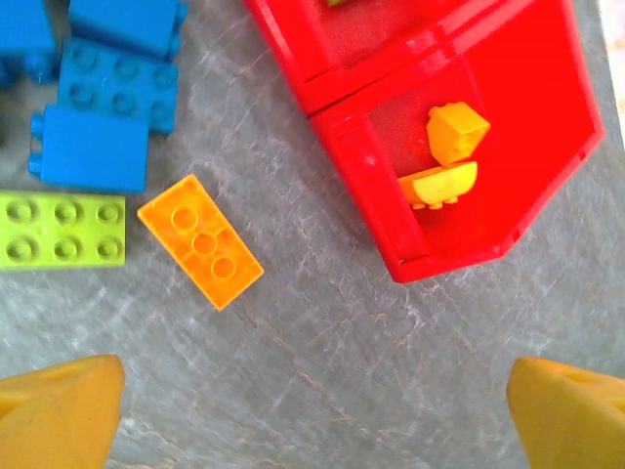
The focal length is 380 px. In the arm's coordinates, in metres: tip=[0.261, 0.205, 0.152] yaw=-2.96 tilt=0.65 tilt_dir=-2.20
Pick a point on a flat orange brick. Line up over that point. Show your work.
Flat orange brick: at (200, 241)
Where the gripper would land: (208, 297)
Error right in the picture ≈ -0.003 m
Error up in the picture ≈ 0.028 m
Picture right, in the arm's axes = (cos(yaw), sin(yaw)) = (cos(-2.96), sin(-2.96)) = (-0.984, -0.181)
Picture up, in the arm's axes = (-sin(yaw), cos(yaw)) = (0.181, -0.984)
Move = error right × picture right + error up × picture up = -0.003 × (-0.984, -0.181) + 0.028 × (0.181, -0.984) = (0.008, -0.027) m
Target = tip + move = (0.261, 0.205) + (0.008, -0.027) = (0.269, 0.178) m
Distance to move = √(0.008² + (-0.027)²) = 0.028 m
Lined up before the move (within 0.02 m)? 0.028 ≥ 0.02, so no
